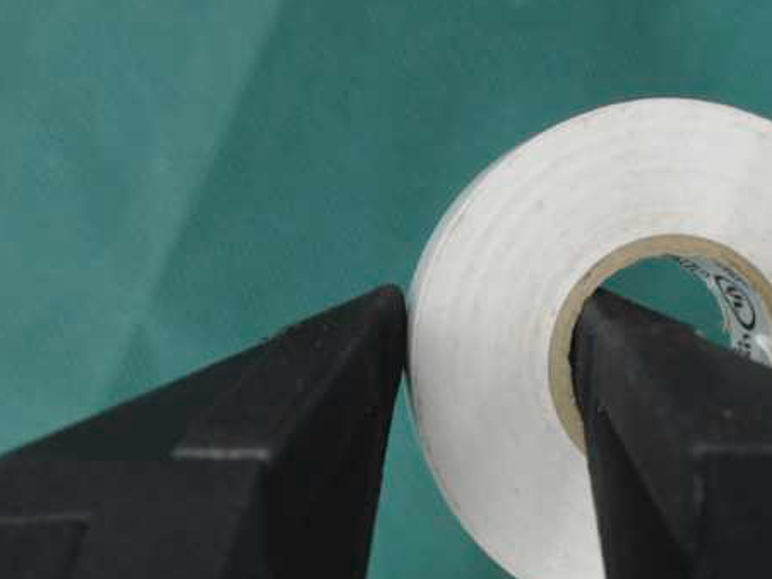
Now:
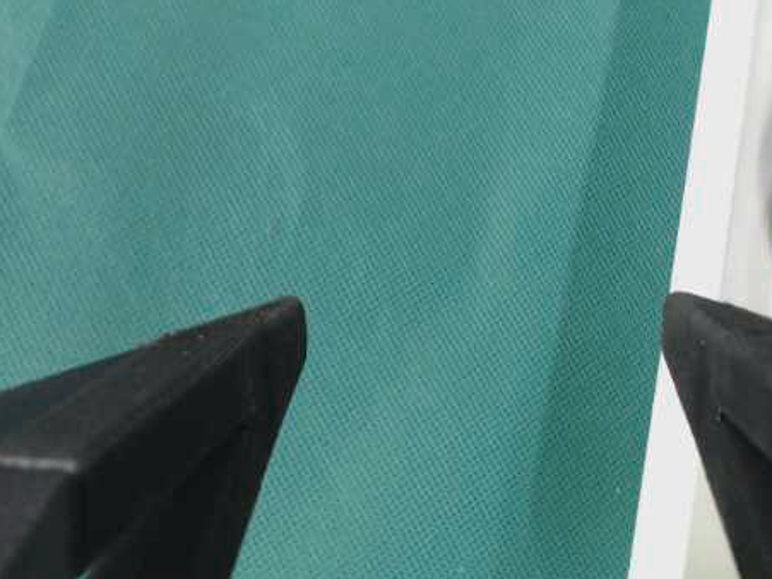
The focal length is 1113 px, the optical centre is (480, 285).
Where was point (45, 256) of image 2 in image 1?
hidden
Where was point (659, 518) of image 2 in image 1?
out of view
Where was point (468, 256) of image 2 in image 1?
hidden
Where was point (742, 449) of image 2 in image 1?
on the gripper
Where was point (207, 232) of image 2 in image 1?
hidden
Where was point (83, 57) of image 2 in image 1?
[240, 203]
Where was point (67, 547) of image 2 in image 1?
on the gripper
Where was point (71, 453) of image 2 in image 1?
on the gripper
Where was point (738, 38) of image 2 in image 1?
out of view
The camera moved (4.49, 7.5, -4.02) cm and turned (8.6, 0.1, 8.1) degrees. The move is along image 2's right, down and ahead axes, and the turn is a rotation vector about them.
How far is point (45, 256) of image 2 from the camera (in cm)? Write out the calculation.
Match in image 1: hidden, so can't triangulate
Depth by eye ≈ 24.0 cm
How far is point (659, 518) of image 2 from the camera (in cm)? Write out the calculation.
Match in image 1: out of view, so can't triangulate
Depth by eye ≈ 21.7 cm
